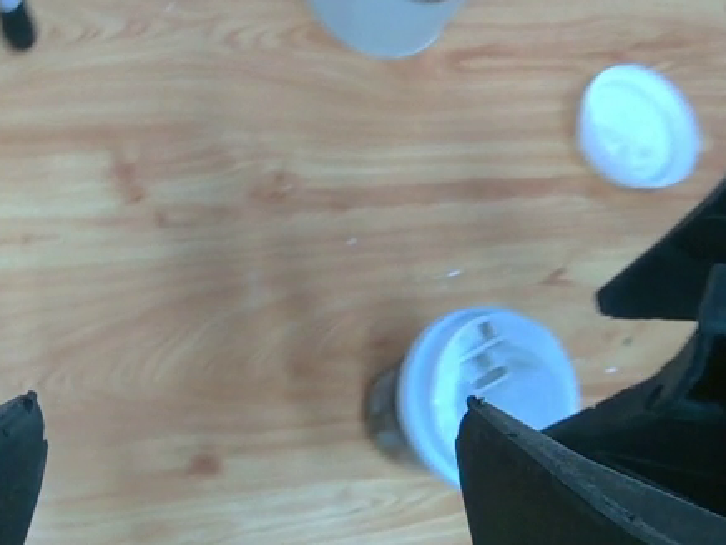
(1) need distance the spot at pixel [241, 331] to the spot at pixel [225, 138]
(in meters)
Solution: roughly 0.119m
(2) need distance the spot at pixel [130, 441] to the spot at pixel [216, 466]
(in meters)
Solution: roughly 0.049m
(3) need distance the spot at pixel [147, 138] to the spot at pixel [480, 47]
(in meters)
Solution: roughly 0.246m
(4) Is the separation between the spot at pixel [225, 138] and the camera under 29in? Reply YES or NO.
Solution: YES
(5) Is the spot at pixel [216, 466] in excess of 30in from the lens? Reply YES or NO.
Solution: NO
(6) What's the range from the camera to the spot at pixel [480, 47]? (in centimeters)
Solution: roughly 52.8cm
